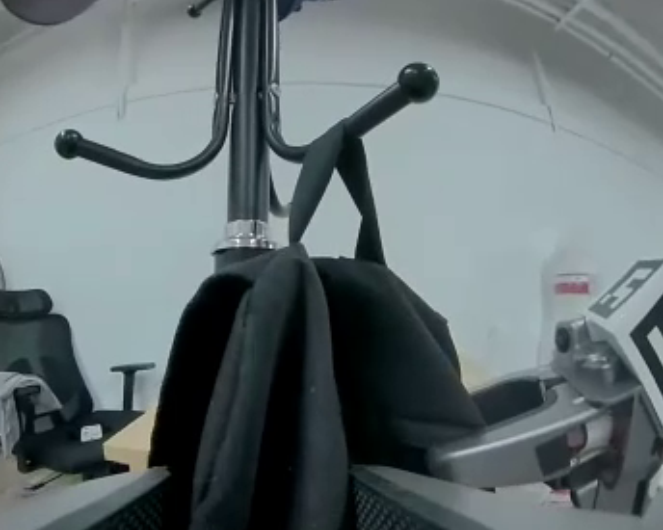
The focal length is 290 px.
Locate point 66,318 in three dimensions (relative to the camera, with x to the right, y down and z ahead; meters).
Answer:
(-1.315, 0.211, 1.061)

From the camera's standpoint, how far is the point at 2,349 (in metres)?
0.673

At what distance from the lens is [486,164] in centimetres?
156.9

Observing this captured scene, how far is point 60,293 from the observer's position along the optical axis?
3.529ft

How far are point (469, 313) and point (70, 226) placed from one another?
2.077 metres

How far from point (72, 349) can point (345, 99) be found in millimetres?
1881

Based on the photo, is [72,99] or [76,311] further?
[72,99]

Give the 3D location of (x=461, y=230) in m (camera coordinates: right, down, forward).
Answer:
(0.646, -0.184, 1.479)

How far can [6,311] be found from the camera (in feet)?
2.566

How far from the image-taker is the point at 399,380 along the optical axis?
0.524ft

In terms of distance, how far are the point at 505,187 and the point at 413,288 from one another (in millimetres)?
801

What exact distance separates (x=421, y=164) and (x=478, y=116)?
543 mm

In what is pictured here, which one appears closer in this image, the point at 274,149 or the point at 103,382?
the point at 274,149

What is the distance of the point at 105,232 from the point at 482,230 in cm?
188.7

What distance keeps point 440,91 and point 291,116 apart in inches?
33.53

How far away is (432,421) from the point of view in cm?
15.6

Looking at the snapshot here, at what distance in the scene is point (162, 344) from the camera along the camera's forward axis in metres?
1.135

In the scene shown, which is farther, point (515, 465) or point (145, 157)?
point (145, 157)

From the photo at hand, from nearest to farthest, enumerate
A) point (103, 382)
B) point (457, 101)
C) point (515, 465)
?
point (515, 465) → point (103, 382) → point (457, 101)

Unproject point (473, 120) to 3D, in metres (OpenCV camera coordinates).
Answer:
(0.804, -0.818, 1.605)

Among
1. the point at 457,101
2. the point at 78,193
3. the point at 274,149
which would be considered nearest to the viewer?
the point at 274,149

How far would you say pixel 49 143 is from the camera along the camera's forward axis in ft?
3.973

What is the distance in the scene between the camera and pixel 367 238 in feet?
0.624
